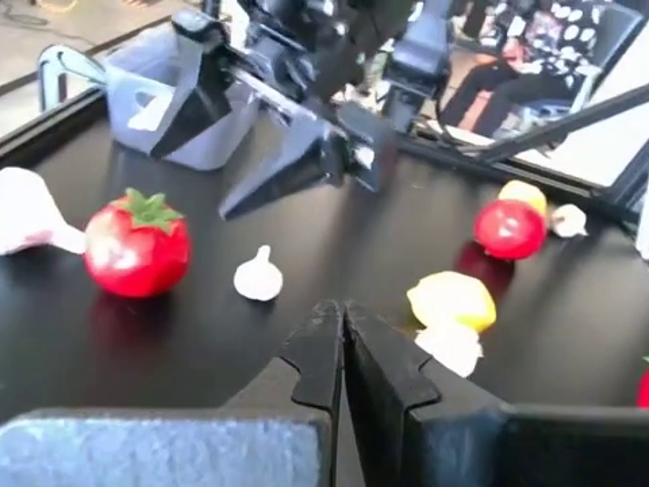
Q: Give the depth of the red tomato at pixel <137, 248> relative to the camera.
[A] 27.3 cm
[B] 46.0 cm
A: [A] 27.3 cm
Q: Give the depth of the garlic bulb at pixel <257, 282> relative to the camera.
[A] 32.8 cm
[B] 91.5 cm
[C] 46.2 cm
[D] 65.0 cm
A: [A] 32.8 cm
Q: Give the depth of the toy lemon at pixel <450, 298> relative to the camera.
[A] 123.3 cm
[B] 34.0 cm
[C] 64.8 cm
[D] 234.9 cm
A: [B] 34.0 cm
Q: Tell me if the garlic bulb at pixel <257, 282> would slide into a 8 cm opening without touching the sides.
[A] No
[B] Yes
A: [B] Yes
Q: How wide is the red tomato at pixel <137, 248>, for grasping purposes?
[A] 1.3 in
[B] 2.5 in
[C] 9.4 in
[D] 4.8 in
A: [B] 2.5 in
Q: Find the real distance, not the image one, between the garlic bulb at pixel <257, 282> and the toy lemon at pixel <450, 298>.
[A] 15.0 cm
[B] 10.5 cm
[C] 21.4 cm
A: [A] 15.0 cm
